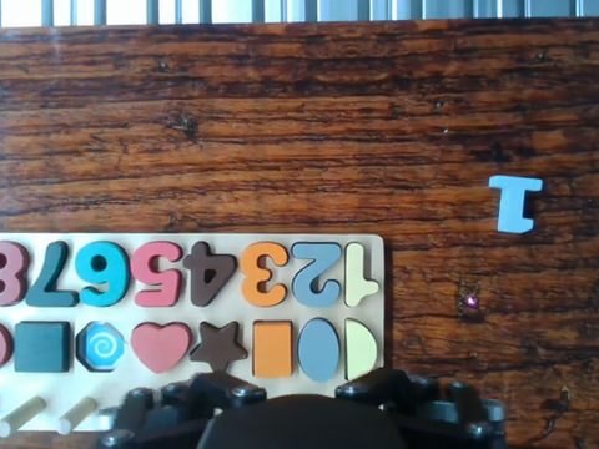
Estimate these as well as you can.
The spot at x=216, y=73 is 0.00 m above the tabletop.
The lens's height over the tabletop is 0.42 m.
